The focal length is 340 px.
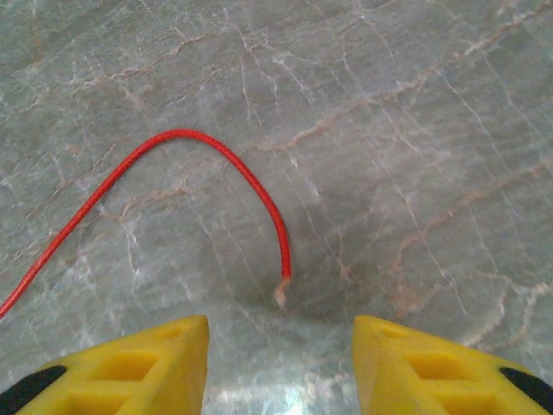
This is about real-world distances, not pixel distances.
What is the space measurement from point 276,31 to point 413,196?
83 mm

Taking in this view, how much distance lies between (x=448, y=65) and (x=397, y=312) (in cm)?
9.2

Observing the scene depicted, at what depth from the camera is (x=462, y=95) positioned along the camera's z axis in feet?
0.398

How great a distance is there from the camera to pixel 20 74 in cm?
14.9

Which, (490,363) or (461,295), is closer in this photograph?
(490,363)

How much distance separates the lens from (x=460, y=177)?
0.395 feet

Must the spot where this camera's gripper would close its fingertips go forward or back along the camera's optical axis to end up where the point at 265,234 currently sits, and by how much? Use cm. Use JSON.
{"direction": "forward", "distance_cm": 3.7}

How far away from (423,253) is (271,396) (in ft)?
0.255

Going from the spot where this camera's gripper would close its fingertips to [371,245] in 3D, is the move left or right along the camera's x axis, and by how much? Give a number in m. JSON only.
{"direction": "right", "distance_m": 0.033}

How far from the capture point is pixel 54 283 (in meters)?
0.143

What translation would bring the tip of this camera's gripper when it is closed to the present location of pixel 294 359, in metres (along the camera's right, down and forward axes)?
(0.005, 0.023, 0.033)

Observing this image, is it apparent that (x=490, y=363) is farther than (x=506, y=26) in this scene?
No

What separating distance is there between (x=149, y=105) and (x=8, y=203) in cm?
7.8

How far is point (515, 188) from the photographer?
117mm

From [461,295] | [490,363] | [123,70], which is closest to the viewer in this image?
[490,363]

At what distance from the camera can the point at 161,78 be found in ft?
0.457

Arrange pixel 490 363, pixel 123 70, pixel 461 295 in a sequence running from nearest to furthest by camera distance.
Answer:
pixel 490 363
pixel 461 295
pixel 123 70

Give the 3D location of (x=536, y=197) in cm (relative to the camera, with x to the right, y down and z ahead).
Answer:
(8.9, -0.2, 11.6)

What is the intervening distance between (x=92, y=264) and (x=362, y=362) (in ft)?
0.376

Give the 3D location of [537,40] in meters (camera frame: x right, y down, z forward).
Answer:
(0.091, -0.058, 0.119)

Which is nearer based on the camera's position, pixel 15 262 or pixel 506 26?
pixel 506 26

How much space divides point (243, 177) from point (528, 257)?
10.6 centimetres

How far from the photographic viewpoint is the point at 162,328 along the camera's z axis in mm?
81

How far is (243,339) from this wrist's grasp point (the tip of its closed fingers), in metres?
0.042

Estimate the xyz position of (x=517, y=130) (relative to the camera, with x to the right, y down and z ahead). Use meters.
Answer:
(0.084, -0.026, 0.118)

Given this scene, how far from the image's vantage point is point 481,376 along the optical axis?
6.1cm

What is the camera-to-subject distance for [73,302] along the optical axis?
0.462 feet
